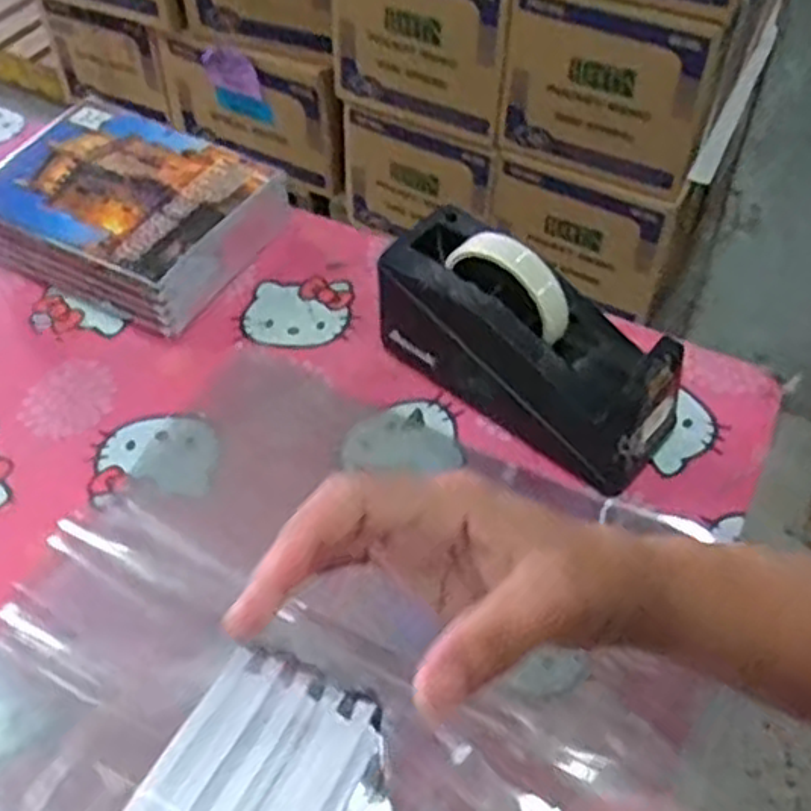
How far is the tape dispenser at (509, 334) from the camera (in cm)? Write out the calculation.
Opposite edges: (383, 251), (669, 433)
Actual size ≈ 21.9 cm
Apparent size = √((669 - 383)² + (433 - 251)²) = 339 px
Focal length ≈ 920 px
Distance = focal length × actual size / apparent size = 920 × 21.9 / 339 = 59.4 cm
